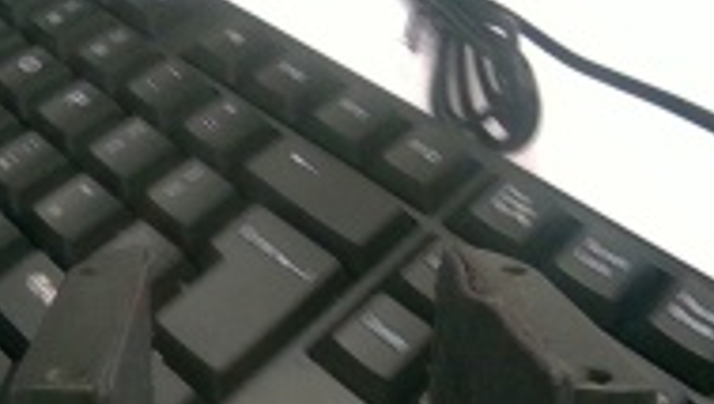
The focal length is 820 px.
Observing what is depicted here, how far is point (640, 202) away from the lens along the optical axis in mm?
206

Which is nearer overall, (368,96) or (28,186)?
(28,186)

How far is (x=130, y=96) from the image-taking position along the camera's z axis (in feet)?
0.608

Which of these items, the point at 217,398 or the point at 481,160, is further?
the point at 481,160

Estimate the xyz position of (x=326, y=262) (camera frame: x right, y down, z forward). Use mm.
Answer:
(-6, 12, 157)

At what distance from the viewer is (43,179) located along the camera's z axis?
0.167 m

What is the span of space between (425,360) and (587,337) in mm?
67

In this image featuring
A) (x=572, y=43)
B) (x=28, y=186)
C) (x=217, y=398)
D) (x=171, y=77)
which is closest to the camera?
(x=217, y=398)

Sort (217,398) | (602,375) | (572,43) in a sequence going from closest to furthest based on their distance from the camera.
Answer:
(602,375)
(217,398)
(572,43)

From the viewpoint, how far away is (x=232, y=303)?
0.488 feet

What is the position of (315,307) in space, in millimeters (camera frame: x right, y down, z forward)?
(-8, 20, 153)

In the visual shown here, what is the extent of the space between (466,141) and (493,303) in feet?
0.329

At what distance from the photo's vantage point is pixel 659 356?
0.503ft

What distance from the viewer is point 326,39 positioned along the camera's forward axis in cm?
24.0

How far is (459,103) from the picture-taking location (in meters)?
0.220

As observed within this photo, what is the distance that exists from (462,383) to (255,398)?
2.24 inches

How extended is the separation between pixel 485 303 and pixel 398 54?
0.159m

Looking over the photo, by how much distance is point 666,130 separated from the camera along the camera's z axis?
0.732 ft

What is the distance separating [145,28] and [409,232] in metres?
0.090

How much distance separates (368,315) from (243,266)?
0.025 m

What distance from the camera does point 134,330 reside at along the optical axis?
0.266 feet

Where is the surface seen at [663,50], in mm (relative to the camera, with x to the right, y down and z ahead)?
(83, -41, 248)

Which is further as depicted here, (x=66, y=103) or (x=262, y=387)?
(x=66, y=103)
